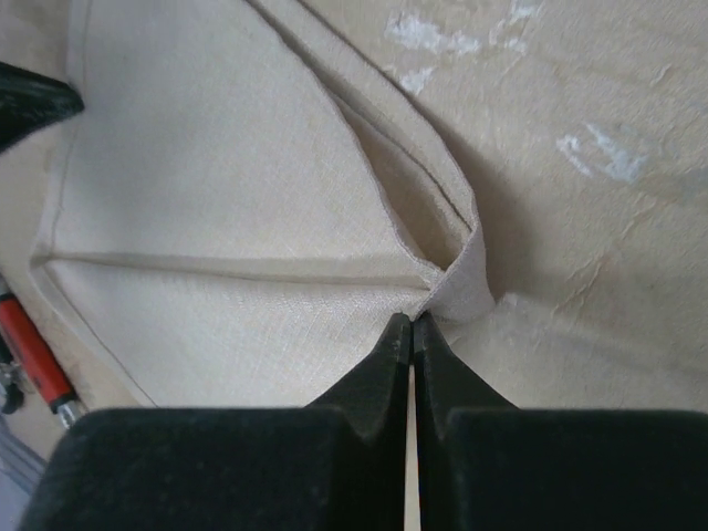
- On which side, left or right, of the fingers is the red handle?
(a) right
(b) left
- (b)
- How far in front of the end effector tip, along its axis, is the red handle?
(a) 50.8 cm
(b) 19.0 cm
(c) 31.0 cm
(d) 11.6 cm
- (d)
